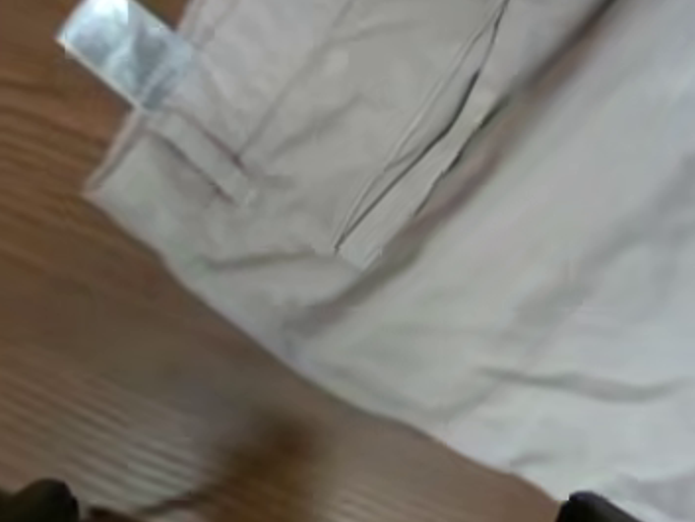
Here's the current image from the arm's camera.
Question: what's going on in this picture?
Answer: a light-colored piece of clothing is lying on a brown wood-grain surface, with dark gripper tips peeking in at the bottom corners.

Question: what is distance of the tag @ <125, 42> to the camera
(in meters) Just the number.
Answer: 0.293

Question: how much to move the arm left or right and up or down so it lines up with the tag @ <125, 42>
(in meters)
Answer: left 0.089, up 0.045

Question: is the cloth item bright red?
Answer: no, it's a pale beige or off-white color.

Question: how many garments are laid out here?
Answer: just one

